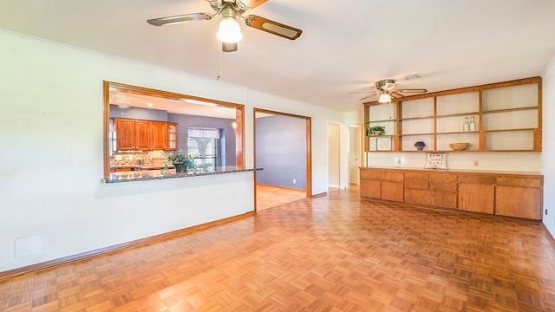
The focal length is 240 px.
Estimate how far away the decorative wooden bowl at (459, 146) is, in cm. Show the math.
Edge pixels: (449, 146), (469, 145)
Real span ≈ 39.6 cm
Apparent span = sqrt((469 - 449)^2 + (146 - 145)^2) = 20 px
Depth = focal length * real span / apparent span = 240 * 39.6 / 20 = 475.2 cm
